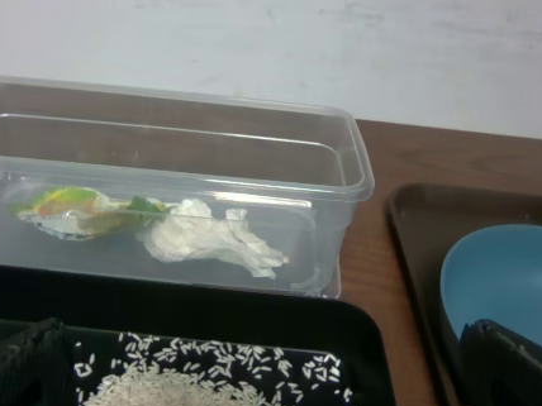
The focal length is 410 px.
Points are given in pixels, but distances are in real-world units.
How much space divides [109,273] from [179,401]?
0.366 ft

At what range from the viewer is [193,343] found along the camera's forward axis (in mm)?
263

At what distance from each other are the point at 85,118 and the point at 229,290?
0.22 metres

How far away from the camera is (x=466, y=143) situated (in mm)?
566

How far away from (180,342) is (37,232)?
0.13 meters

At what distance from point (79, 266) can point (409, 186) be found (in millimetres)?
310

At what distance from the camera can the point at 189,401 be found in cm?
22.9

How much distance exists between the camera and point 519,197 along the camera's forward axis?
1.391 ft

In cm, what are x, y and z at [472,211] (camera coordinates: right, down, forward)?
(20.2, 0.9, 41.3)

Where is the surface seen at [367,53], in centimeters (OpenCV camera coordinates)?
(13.0, -20.1, 55.1)

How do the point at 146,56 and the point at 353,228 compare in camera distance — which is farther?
the point at 146,56

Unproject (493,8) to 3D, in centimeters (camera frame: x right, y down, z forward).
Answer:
(28.2, -24.8, 51.7)

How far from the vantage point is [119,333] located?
0.26 meters

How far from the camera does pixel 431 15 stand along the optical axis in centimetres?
52.4

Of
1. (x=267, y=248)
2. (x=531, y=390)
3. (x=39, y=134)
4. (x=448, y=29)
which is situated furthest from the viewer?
(x=448, y=29)

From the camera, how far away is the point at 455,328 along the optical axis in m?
0.28

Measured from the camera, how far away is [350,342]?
0.846ft

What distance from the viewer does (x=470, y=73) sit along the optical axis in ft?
1.84

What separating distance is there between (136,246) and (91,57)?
390 mm

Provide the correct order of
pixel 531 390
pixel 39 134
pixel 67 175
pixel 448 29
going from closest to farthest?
pixel 531 390, pixel 67 175, pixel 39 134, pixel 448 29

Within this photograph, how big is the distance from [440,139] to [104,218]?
46.2 cm

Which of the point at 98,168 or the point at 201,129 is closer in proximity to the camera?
the point at 98,168

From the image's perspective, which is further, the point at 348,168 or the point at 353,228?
the point at 353,228
